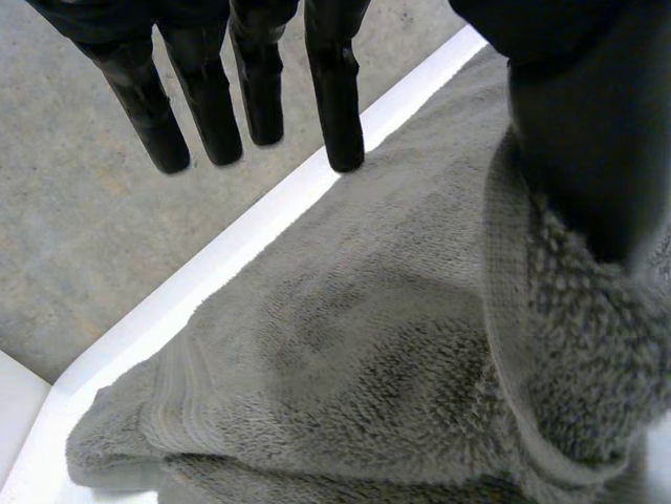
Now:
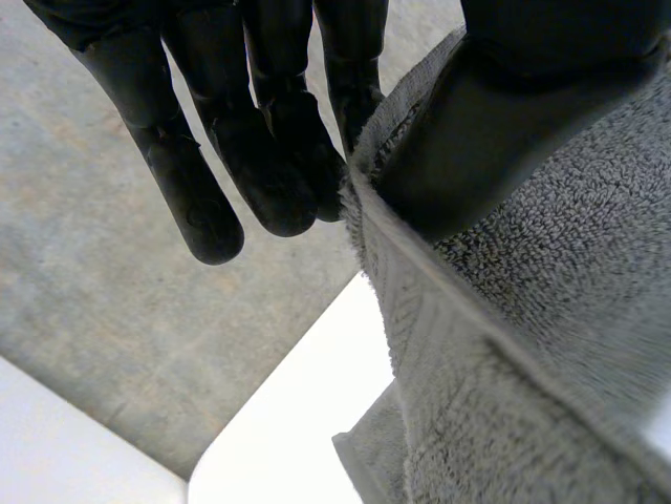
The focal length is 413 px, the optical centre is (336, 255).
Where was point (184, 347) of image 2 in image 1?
[59, 245]
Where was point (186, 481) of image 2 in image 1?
[50, 384]
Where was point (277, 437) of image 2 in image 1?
[141, 346]
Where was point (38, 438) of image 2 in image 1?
out of view
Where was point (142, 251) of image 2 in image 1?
[11, 131]
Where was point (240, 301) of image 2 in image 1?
[129, 206]
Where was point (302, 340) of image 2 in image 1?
[196, 257]
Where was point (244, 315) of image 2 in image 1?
[133, 221]
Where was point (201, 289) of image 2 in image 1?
[84, 185]
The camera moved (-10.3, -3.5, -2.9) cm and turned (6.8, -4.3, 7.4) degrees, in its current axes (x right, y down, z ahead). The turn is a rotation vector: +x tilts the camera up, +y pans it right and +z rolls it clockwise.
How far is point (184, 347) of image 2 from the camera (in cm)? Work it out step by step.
Same point in image 1: (59, 245)
Lens distortion: small
Without the rotation = (59, 245) rotated by (-6.8, 4.3, -7.4) degrees = (104, 326)
Shift in x = 104 − 184 = -80 px
Pixels from centre = 104 − 336 = -232 px
Depth = (focal length × move right − pixels from centre × move ahead) ÷ shift = (413 × (-10.3) − (-232) × (-2.9)) ÷ (-80) = (-4253.9 − 672.8) ÷ (-80) = -4926.7 ÷ (-80) = 61.6 cm
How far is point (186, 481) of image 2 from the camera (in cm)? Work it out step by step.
Same point in image 1: (50, 384)
Lens distortion: small
Without the rotation = (50, 384) rotated by (-6.8, 4.3, -7.4) degrees = (103, 467)
Shift in x = 103 − 186 = -83 px
Pixels from centre = 103 − 336 = -233 px
Depth = (focal length × move right − pixels from centre × move ahead) ÷ shift = (413 × (-10.3) − (-233) × (-2.9)) ÷ (-83) = (-4253.9 − 675.7) ÷ (-83) = -4929.6 ÷ (-83) = 59.4 cm
